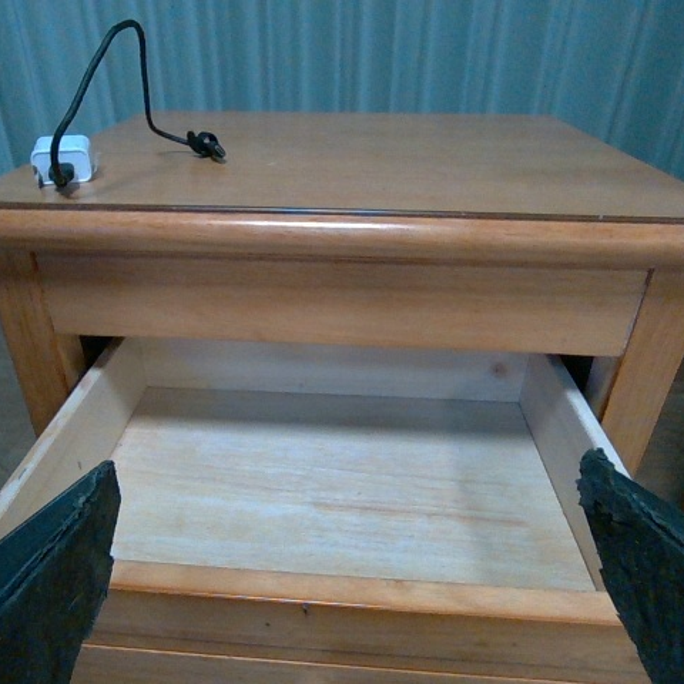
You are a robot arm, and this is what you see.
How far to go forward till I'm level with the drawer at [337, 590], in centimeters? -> 6.9 centimeters.
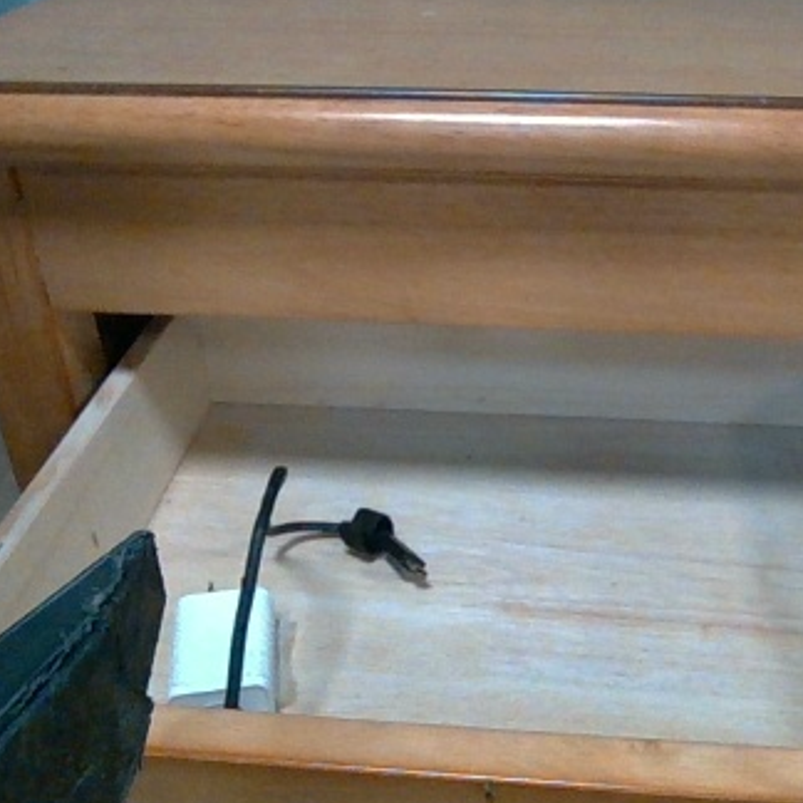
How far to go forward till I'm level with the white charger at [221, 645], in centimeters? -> 16.9 centimeters.
